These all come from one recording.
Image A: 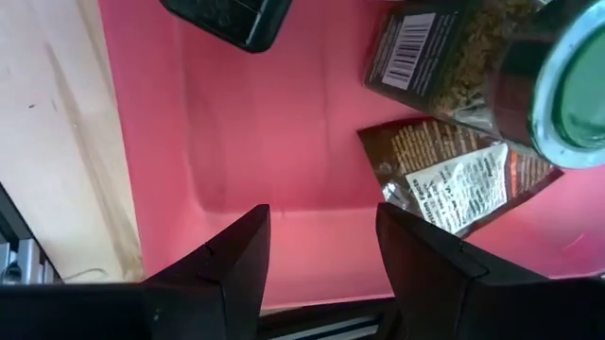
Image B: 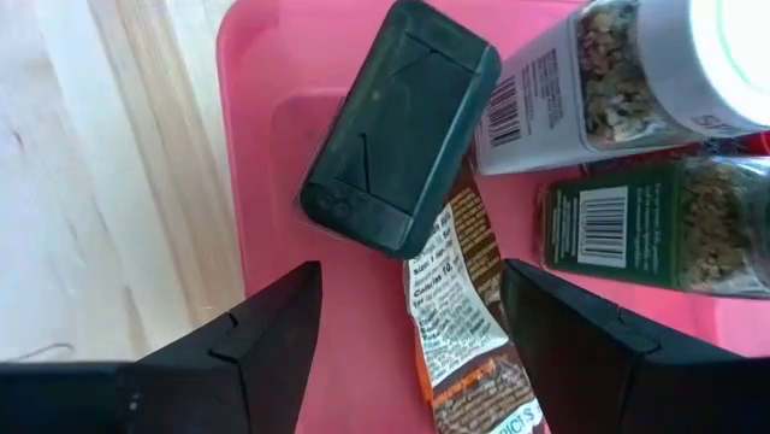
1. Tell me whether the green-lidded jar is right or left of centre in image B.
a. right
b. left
a.
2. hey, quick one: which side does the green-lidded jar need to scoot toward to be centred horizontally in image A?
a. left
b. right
a.
